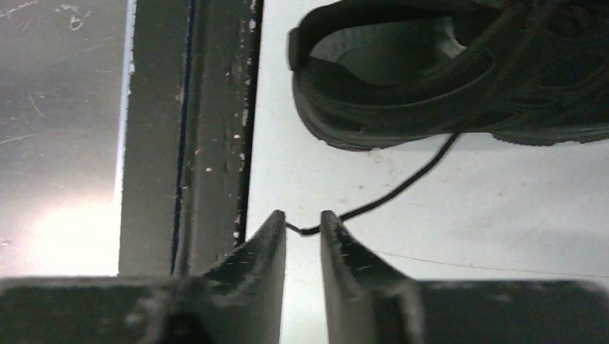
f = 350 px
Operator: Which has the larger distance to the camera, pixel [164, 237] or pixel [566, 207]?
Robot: Pixel [164, 237], it's more distant.
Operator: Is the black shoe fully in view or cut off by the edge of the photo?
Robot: Cut off by the edge
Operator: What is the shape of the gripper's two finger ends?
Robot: Narrow and tapered
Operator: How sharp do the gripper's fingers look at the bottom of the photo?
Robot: They look blurry and out of focus, especially towards the bottom edge.
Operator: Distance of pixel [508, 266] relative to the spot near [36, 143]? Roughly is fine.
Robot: Around 444mm.
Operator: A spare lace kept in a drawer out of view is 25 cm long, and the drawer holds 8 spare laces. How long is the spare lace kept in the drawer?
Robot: The spare lace in the drawer is 25 cm long.
